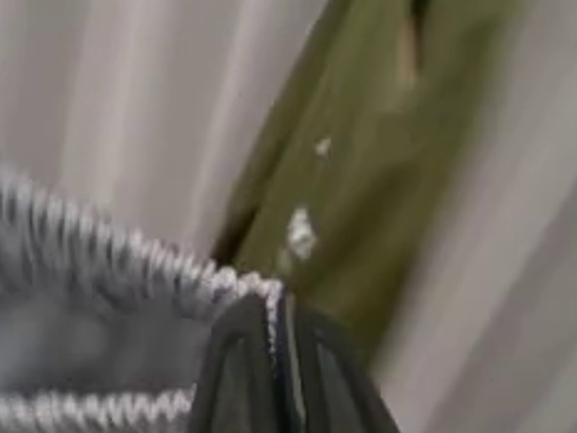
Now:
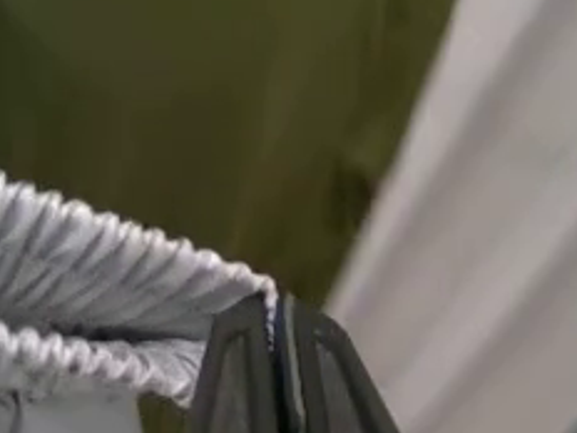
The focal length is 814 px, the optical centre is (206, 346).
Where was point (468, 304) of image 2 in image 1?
out of view
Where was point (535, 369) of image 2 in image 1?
out of view
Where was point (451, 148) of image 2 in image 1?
out of view
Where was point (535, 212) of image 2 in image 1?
out of view
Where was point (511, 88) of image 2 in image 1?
out of view
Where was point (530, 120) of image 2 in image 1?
out of view
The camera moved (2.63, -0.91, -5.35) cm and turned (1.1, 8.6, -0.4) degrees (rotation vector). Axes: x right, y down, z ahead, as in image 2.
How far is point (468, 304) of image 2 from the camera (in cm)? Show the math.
In image 1: out of view, so can't triangulate
Estimated depth ≈ 111.1 cm
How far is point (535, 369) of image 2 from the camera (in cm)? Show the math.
In image 1: out of view, so can't triangulate
Estimated depth ≈ 112.7 cm
